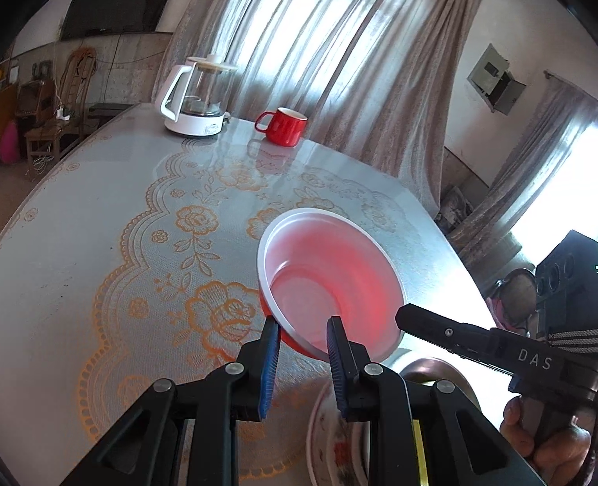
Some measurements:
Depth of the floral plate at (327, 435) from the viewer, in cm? Approx. 12.7 cm.
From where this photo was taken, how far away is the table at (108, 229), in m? Approx. 0.206 m.
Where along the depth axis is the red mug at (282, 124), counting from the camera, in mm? Approx. 524 mm.
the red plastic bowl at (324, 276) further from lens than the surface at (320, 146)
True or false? False.
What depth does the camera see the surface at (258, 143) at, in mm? Approx. 512 mm.
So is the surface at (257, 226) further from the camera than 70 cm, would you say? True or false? False.
